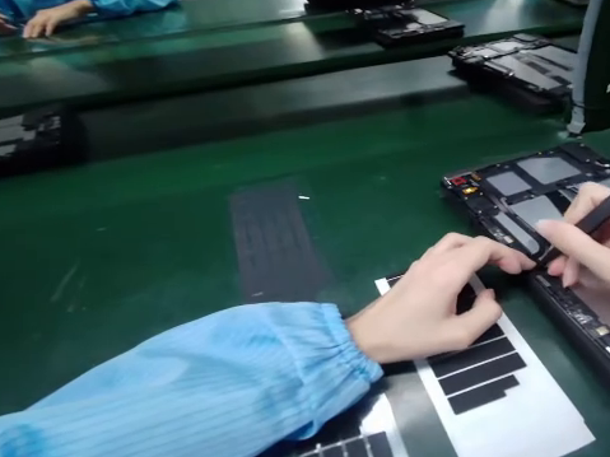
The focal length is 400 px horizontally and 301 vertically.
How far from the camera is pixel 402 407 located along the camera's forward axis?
240 millimetres

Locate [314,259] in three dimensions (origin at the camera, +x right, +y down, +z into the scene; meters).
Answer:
(0.010, 0.032, 0.337)

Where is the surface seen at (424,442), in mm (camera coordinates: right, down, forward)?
(67, 156, 224)

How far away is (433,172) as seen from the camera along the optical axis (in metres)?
0.38

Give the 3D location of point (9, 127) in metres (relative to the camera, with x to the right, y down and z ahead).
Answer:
(-0.366, -0.176, 0.602)

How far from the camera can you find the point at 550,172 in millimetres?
305

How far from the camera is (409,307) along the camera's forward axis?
22.9 cm

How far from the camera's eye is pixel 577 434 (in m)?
0.20

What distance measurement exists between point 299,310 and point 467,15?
1122 millimetres

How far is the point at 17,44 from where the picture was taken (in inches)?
40.82

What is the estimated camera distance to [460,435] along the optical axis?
22.0 centimetres

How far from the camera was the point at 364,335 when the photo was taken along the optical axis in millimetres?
237

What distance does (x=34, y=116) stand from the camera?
620 millimetres
